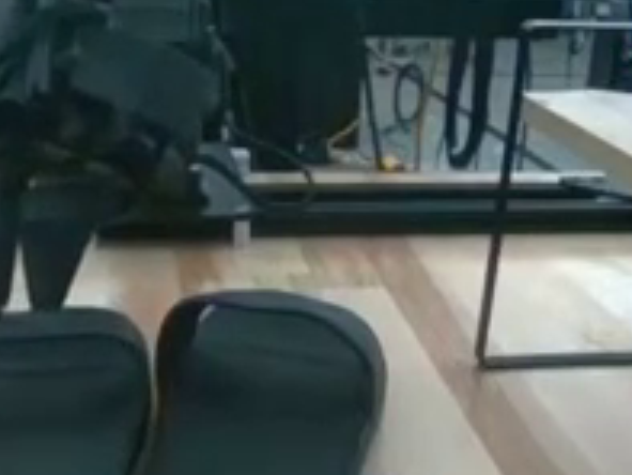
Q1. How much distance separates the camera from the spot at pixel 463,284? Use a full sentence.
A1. The depth of the spot at pixel 463,284 is 70.2 centimetres.

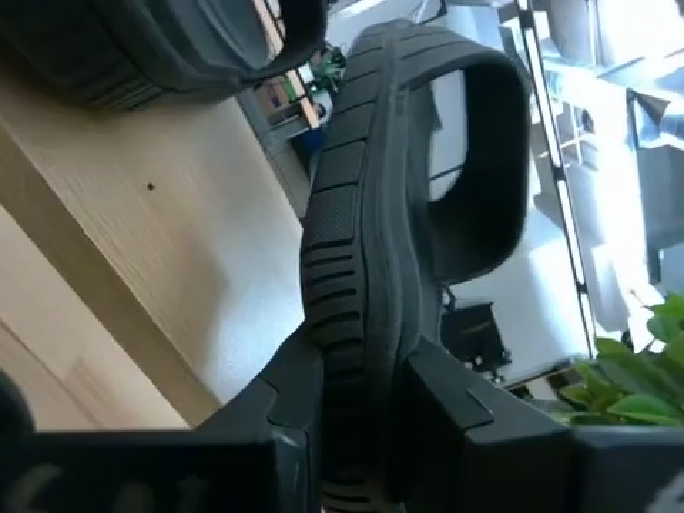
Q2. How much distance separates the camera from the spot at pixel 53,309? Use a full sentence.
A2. The depth of the spot at pixel 53,309 is 26.9 centimetres.

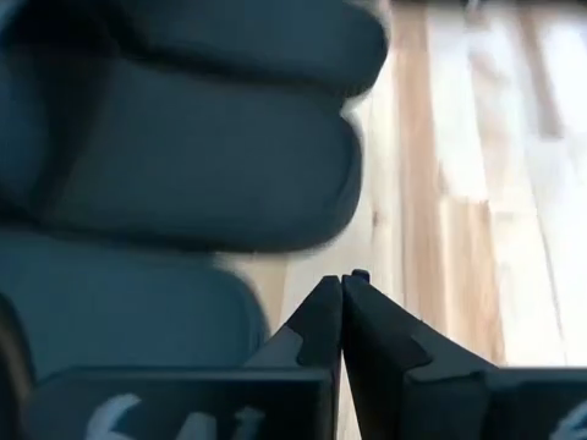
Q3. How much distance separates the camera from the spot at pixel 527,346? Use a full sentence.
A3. The depth of the spot at pixel 527,346 is 30.1 centimetres.

